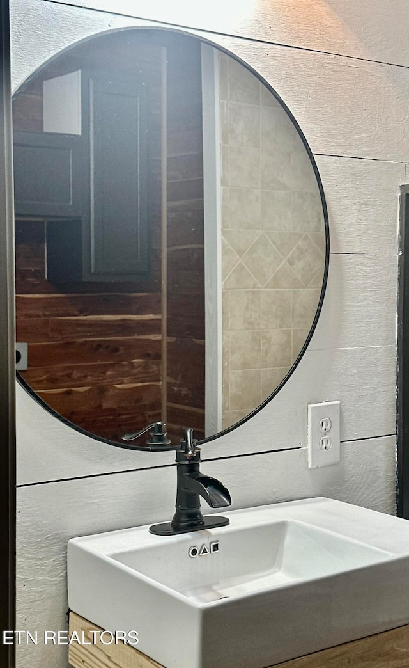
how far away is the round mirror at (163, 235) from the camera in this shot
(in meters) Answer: 1.908 m
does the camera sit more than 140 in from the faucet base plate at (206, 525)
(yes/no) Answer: no
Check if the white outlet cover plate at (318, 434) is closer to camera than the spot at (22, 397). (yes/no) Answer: no
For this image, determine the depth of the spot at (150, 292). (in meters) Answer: 1.898 m
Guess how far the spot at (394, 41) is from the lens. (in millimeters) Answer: 2226 mm
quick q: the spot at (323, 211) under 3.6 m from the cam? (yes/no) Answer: yes
